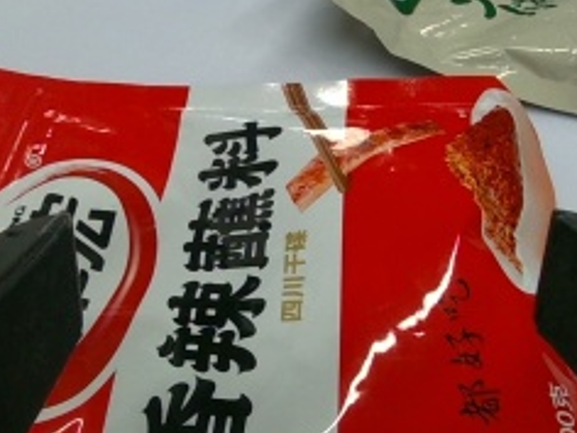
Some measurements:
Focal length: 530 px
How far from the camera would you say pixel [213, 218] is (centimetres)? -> 16.0 centimetres
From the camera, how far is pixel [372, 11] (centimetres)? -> 19.8 centimetres
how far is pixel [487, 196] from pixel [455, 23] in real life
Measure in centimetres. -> 9.3 centimetres
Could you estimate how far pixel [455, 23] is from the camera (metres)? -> 0.211 metres
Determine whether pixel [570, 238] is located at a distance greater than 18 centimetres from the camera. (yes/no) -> no
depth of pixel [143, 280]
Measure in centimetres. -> 15.1 centimetres
